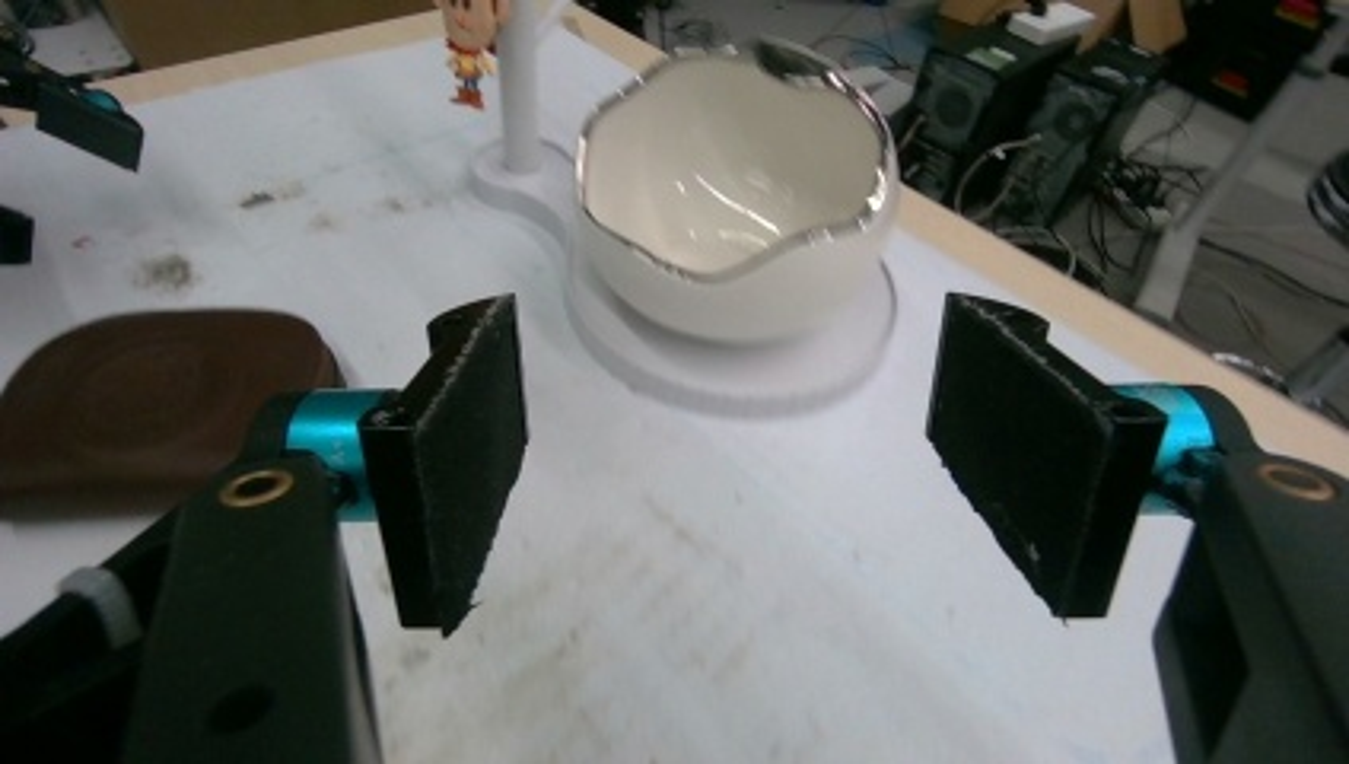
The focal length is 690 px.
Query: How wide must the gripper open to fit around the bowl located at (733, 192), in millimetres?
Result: 125
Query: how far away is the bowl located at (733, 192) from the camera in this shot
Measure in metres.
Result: 0.329
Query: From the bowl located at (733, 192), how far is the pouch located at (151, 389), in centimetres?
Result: 25.0
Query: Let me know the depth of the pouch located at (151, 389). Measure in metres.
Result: 0.248
